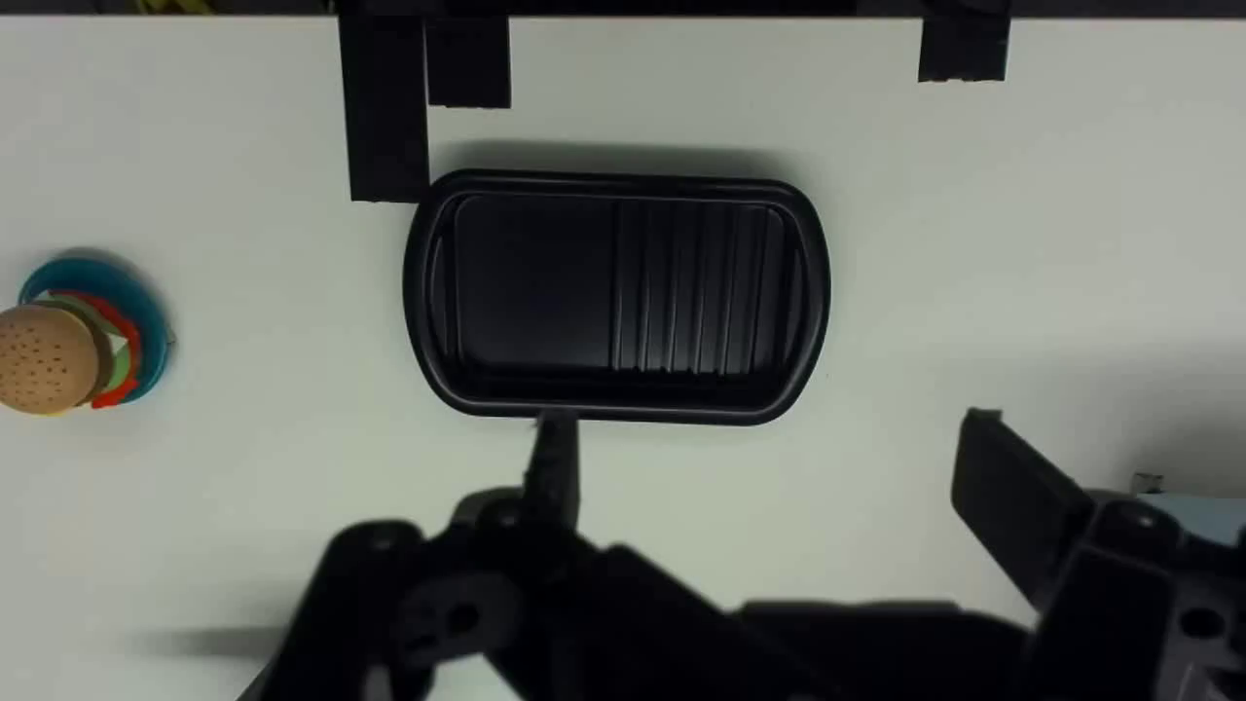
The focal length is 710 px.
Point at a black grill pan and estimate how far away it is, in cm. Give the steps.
Position in the image: (616, 302)
Edges: (402, 289), (830, 305)
Apparent size = sqrt((830 - 402)**2 + (305 - 289)**2) = 428 px
Real size ~ 26.4 cm
Depth = focal length * real size / apparent size = 710 * 26.4 / 428 = 43.8 cm
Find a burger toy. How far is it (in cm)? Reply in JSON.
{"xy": [50, 359], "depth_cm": 41.9}
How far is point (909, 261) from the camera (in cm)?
45.2
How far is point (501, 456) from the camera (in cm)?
49.4
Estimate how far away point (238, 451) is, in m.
0.497
